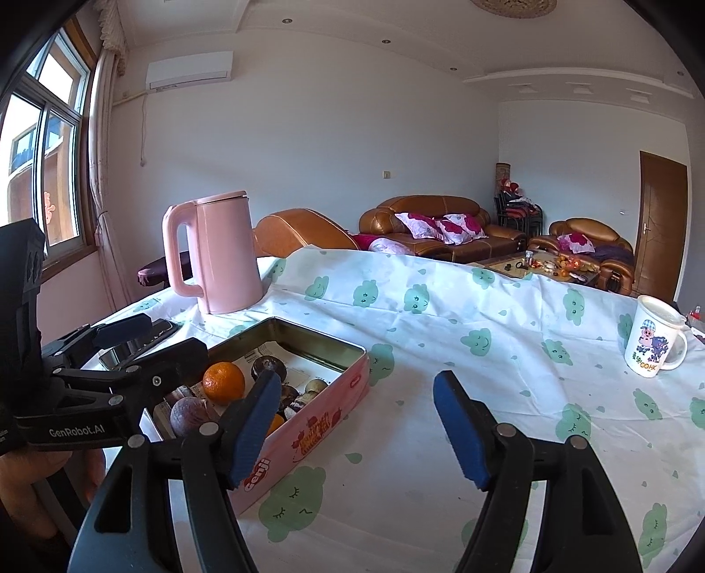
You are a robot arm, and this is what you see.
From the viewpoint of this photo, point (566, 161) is 273.1 cm away.
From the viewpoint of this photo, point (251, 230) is 47.3 cm away.
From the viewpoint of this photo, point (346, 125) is 239.8 cm away.
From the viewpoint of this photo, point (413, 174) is 300.7 cm away.
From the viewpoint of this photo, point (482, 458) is 6.4 cm away.
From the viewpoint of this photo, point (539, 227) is 342.1 cm away.
